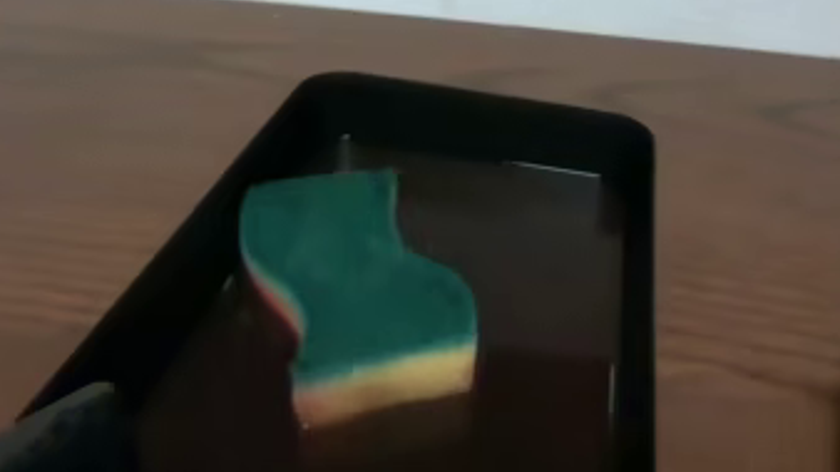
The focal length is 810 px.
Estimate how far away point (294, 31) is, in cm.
56.8
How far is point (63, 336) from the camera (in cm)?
31.4
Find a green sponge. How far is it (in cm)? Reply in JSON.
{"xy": [371, 304], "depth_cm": 30.2}
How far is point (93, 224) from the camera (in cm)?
37.3
